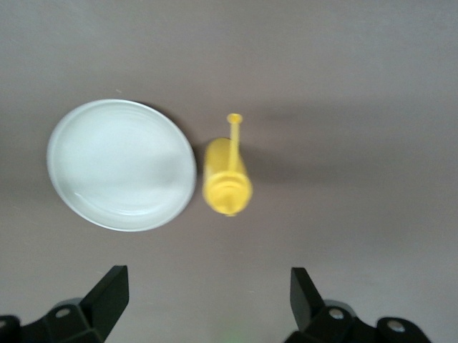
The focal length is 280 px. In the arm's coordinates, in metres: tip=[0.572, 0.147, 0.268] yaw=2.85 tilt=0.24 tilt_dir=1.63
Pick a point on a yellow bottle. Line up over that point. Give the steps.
Yellow bottle: pixel (227, 189)
Spot straight below the gripper: (207, 184)
Error right in the picture ≈ 0.020 m
Error up in the picture ≈ 0.004 m
Picture right, in the arm's axes = (cos(yaw), sin(yaw)) = (cos(2.85), sin(2.85)) = (-0.958, 0.287)
Picture up, in the arm's axes = (-sin(yaw), cos(yaw)) = (-0.287, -0.958)
Move = error right · picture right + error up · picture up = 0.020 · (-0.958, 0.287) + 0.004 · (-0.287, -0.958) = (-0.020, 0.002) m
Target = tip + move = (0.572, 0.147) + (-0.020, 0.002) = (0.552, 0.149) m
Distance to move = √((-0.020)² + 0.002²) = 0.02010 m
Lined up to begin with (within 0.02 m)? 0.02010 ≥ 0.02, so no
